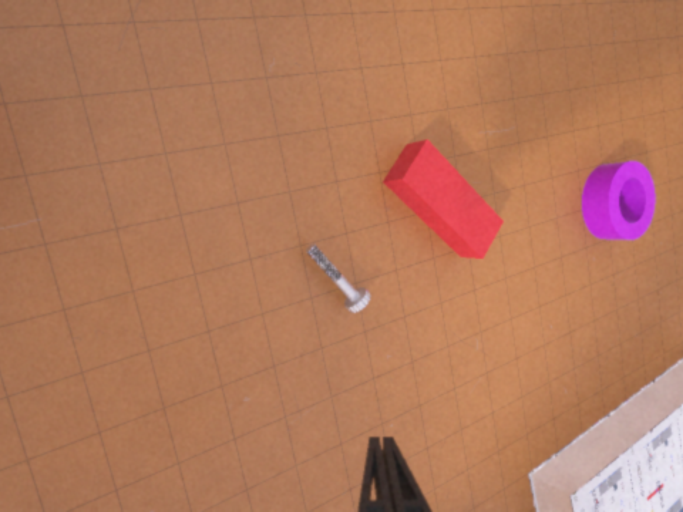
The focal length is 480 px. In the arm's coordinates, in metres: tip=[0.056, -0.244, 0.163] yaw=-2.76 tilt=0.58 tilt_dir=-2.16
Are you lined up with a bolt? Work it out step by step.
Bolt: pixel (352, 295)
Spot straight below the gripper: (260, 366)
Offset right in the image ≈ 0.048 m
Offset up in the image ≈ 0.034 m
Image right, in the arm's axes = (cos(yaw), sin(yaw)) = (cos(-2.76), sin(-2.76)) = (-0.928, -0.372)
Image up, in the arm's axes = (-sin(yaw), cos(yaw)) = (0.372, -0.928)
Move = offset right * image right + offset up * image up = 0.048 * (-0.928, -0.372) + 0.034 * (0.372, -0.928) = (-0.032, -0.049) m
Goal = tip + move = (0.056, -0.244) + (-0.032, -0.049) = (0.024, -0.293) m
Distance to move = sqrt((-0.032)^2 + (-0.049)^2) = 0.059 m
Lined up (within 0.02 m)? 0.059 >= 0.02, so no
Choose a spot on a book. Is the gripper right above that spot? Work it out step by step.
Book: pixel (659, 448)
Spot straight below the gripper: (260, 366)
Offset right in the image ≈ 0.294 m
Offset up in the image ≈ -0.095 m
Image right, in the arm's axes = (cos(yaw), sin(yaw)) = (cos(-2.76), sin(-2.76)) = (-0.928, -0.372)
Image up, in the arm's axes = (-sin(yaw), cos(yaw)) = (0.372, -0.928)
Move = offset right * image right + offset up * image up = 0.294 * (-0.928, -0.372) + (-0.095) * (0.372, -0.928) = (-0.308, -0.021) m
Goal = tip + move = (0.056, -0.244) + (-0.308, -0.021) = (-0.252, -0.265) m
Distance to move = sqrt((-0.308)^2 + (-0.021)^2) = 0.309 m
Lined up (within 0.02 m)? 0.309 >= 0.02, so no
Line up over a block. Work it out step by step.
Block: pixel (443, 199)
Spot straight below the gripper: (260, 366)
Offset right in the image ≈ 0.101 m
Offset up in the image ≈ 0.082 m
Image right, in the arm's axes = (cos(yaw), sin(yaw)) = (cos(-2.76), sin(-2.76)) = (-0.928, -0.372)
Image up, in the arm's axes = (-sin(yaw), cos(yaw)) = (0.372, -0.928)
Move = offset right * image right + offset up * image up = 0.101 * (-0.928, -0.372) + 0.082 * (0.372, -0.928) = (-0.063, -0.114) m
Goal = tip + move = (0.056, -0.244) + (-0.063, -0.114) = (-0.007, -0.358) m
Distance to move = sqrt((-0.063)^2 + (-0.114)^2) = 0.130 m
Lined up already (within 0.02 m)? 0.130 >= 0.02, so no
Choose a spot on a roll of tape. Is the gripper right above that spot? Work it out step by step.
Roll of tape: pixel (606, 201)
Spot straight below the gripper: (260, 366)
Offset right in the image ≈ 0.247 m
Offset up in the image ≈ 0.083 m
Image right, in the arm's axes = (cos(yaw), sin(yaw)) = (cos(-2.76), sin(-2.76)) = (-0.928, -0.372)
Image up, in the arm's axes = (-sin(yaw), cos(yaw)) = (0.372, -0.928)
Move = offset right * image right + offset up * image up = 0.247 * (-0.928, -0.372) + 0.083 * (0.372, -0.928) = (-0.198, -0.169) m
Goal = tip + move = (0.056, -0.244) + (-0.198, -0.169) = (-0.142, -0.413) m
Distance to move = sqrt((-0.198)^2 + (-0.169)^2) = 0.260 m
Lined up (within 0.02 m)? 0.260 >= 0.02, so no
